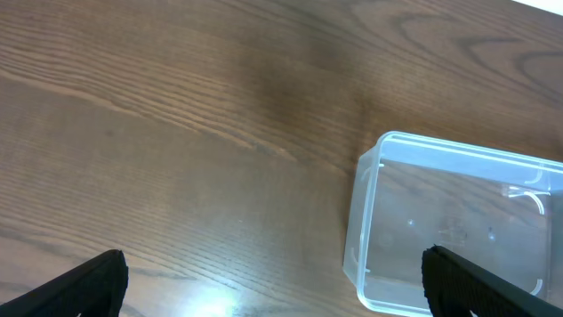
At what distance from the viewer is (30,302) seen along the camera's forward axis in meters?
0.062

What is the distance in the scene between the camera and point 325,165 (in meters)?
0.399

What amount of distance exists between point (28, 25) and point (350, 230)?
1.704 feet

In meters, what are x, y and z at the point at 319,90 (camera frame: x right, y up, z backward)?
(0.055, 0.098, -0.415)

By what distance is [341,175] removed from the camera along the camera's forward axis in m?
0.398

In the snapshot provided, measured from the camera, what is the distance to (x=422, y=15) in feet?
1.460

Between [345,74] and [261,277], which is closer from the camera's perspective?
[261,277]

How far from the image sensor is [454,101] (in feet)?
1.402

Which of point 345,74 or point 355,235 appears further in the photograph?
point 345,74

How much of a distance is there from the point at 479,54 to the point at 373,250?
13.55 inches

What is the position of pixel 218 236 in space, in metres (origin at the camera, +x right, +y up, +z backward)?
(-0.082, -0.101, -0.375)

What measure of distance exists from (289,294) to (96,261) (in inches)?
12.96

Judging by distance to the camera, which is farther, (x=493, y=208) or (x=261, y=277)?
(x=493, y=208)

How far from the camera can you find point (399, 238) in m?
0.390

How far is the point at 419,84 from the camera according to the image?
427mm

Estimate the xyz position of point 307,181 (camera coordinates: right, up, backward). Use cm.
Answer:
(3.5, -3.1, -39.4)

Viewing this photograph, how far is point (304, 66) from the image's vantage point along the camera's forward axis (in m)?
0.418

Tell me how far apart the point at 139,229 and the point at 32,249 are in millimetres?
129

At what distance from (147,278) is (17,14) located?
401 millimetres

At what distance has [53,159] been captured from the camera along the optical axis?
373 millimetres

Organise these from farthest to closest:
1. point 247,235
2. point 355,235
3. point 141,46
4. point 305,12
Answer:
point 305,12
point 141,46
point 247,235
point 355,235

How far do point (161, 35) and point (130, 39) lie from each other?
0.043 meters

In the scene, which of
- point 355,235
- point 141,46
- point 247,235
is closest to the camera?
point 355,235
